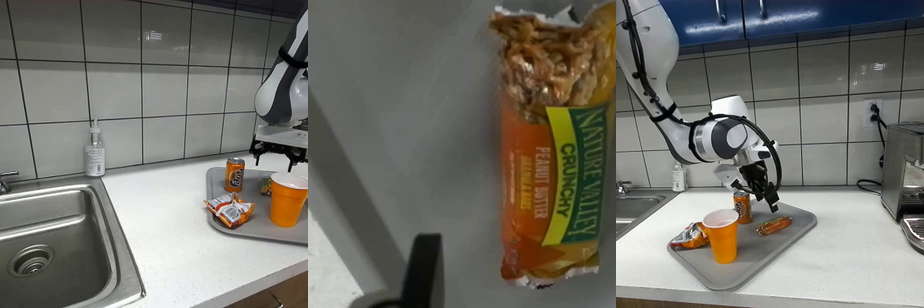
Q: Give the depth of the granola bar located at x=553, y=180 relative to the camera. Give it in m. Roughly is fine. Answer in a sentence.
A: I'd say 0.21 metres.
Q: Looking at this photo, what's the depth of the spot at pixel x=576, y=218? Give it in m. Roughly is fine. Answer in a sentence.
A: The camera is 0.23 metres from the spot at pixel x=576, y=218.
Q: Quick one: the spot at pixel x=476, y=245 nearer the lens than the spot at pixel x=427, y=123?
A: No
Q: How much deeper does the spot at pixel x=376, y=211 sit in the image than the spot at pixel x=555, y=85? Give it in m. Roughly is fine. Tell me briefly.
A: 0.06 metres, approximately.
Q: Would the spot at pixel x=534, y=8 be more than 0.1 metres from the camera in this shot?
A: Yes
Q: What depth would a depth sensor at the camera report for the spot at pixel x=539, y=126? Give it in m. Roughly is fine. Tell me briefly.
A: Depth: 0.20 metres.
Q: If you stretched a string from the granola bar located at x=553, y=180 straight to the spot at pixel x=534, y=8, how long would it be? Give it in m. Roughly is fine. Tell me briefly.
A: Roughly 0.06 metres in a straight line.
